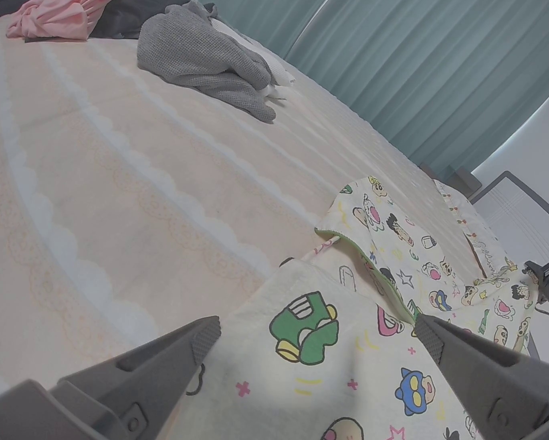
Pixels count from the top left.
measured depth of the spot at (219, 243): 13.6 cm.
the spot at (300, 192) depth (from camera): 21.9 cm.
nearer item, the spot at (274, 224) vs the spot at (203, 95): The spot at (274, 224).
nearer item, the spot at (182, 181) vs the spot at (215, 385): The spot at (215, 385).
